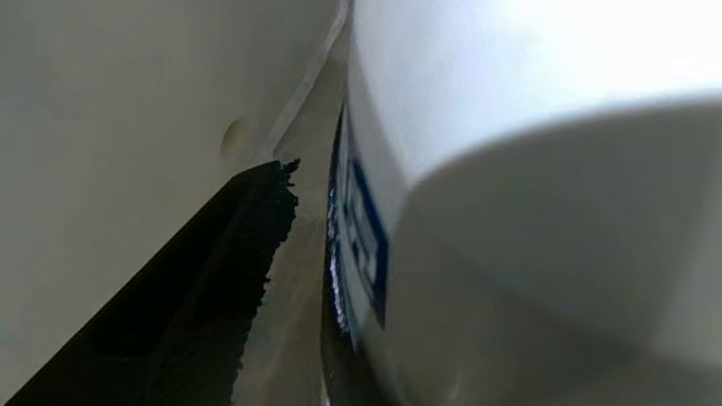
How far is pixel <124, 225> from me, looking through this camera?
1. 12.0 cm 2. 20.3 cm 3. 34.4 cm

2

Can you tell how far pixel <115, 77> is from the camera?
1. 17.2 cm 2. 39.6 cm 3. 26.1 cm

1

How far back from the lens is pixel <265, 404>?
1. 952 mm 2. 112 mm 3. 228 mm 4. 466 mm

3

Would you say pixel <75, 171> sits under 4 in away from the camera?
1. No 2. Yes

1

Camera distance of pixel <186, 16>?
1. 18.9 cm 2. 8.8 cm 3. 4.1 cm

1

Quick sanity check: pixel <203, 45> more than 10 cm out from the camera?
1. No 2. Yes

2

